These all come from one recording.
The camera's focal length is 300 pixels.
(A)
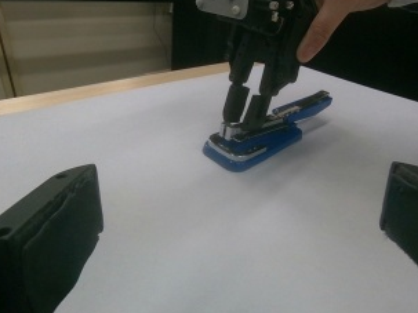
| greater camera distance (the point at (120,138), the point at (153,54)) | point at (153,54) |
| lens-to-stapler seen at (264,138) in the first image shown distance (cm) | 34.1 |
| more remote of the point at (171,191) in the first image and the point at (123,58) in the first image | point at (123,58) in the first image |
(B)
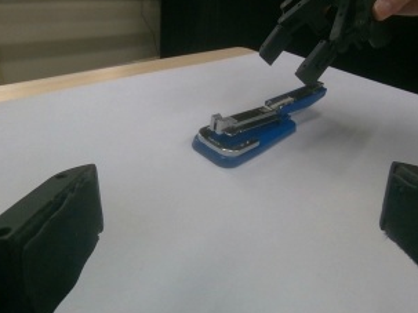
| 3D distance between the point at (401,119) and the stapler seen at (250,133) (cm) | 28.7 |
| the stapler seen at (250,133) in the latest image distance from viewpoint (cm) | 31.6 |
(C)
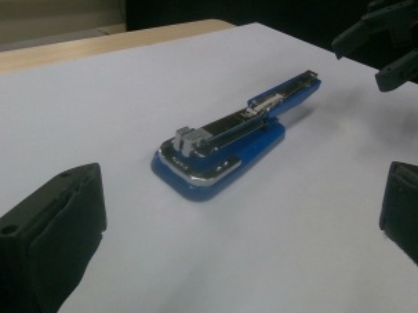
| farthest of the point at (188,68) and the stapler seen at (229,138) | point at (188,68) |
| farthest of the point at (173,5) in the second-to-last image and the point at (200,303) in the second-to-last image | point at (173,5) in the second-to-last image |
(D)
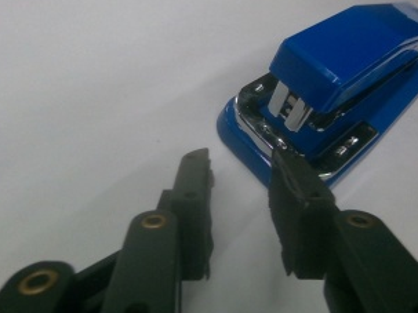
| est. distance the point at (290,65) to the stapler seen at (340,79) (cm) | 1.5 |
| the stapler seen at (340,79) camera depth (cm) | 8.6 |
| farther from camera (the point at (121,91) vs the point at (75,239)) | point at (121,91) |
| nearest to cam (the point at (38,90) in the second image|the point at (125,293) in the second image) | point at (125,293) in the second image |
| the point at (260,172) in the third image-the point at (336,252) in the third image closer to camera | point at (336,252) in the third image |
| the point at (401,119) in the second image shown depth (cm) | 45.1 |
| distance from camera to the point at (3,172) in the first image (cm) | 26.8 |
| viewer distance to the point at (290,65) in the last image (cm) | 9.2 |
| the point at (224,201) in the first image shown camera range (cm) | 26.7 |
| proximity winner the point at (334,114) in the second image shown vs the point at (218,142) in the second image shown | point at (218,142) in the second image shown |
